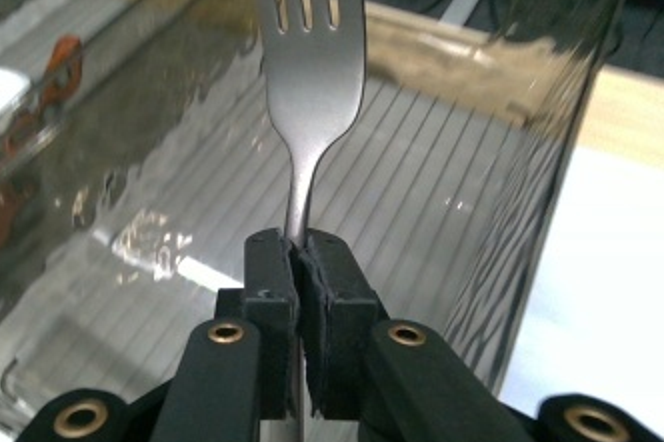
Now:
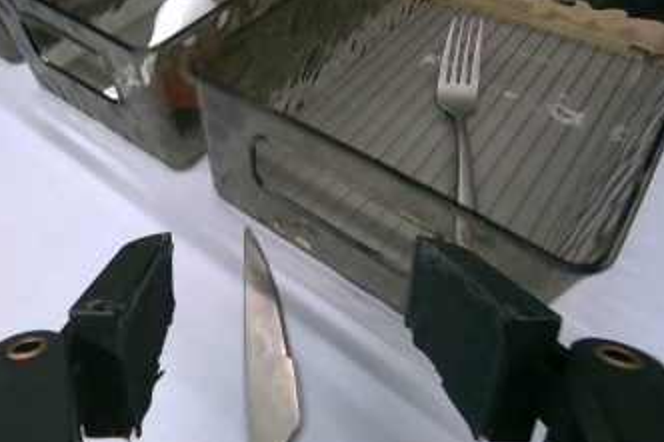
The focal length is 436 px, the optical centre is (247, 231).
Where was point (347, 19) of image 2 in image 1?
[154, 122]
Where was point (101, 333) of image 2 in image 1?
on the gripper
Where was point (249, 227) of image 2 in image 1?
hidden
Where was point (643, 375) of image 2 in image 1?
on the gripper
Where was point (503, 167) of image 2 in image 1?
hidden
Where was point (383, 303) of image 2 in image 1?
out of view
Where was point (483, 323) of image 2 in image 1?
on the gripper
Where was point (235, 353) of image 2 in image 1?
out of view
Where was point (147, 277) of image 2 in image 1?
on the gripper
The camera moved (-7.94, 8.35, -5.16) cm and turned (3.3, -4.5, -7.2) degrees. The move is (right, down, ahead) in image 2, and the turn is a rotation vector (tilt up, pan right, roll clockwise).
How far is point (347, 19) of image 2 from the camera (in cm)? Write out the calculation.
Match in image 1: (154, 122)
Lens distortion: small
Without the rotation = (154, 122) rotated by (-3.3, 4.5, 7.2) degrees = (203, 141)
Parallax in x = 203 - 347 = -144 px
Pixels from centre = 203 - 247 = -44 px
Depth = (focal length * move right - pixels from centre * move ahead) / parallax = (436 * (-7.94) - (-44) * (-5.16)) / (-144) = (-3461.84 - 227.04) / (-144) = -3688.88 / (-144) = 25.6 cm
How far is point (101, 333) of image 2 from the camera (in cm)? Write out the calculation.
Match in image 1: it moves with the camera, so can't triangulate
Estimated depth ≈ 6.8 cm
